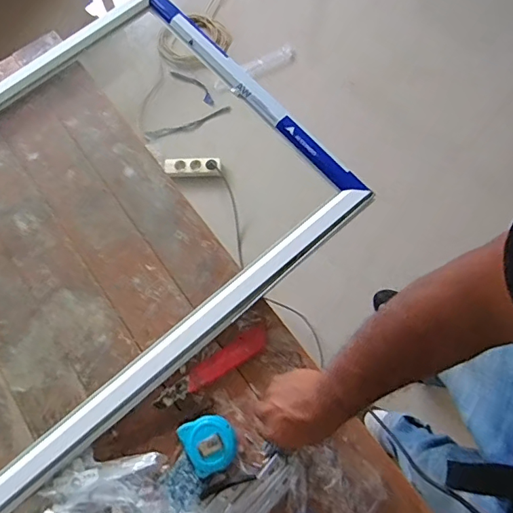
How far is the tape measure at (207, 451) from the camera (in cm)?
62.3
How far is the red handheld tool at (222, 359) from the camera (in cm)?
66.4
